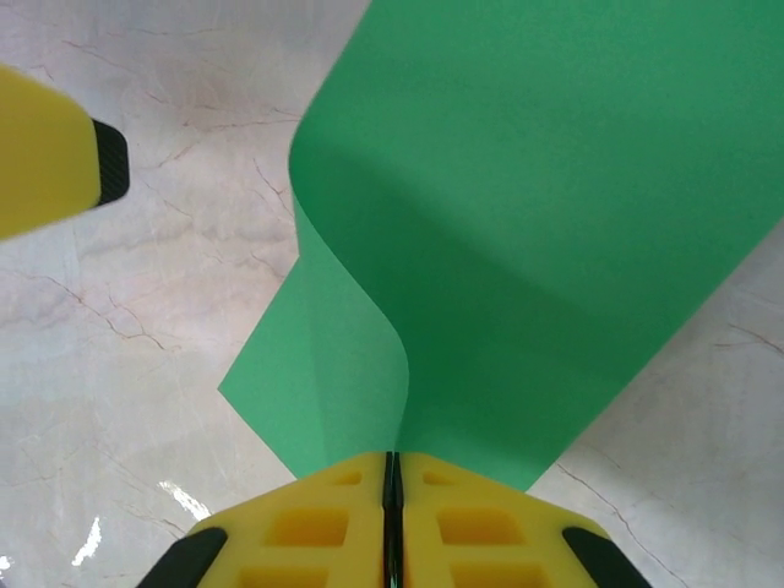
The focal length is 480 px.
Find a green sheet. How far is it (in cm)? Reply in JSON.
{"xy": [532, 180], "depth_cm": 11.9}
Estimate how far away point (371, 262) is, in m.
0.141
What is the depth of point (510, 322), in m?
0.122
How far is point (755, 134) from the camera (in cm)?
10.0
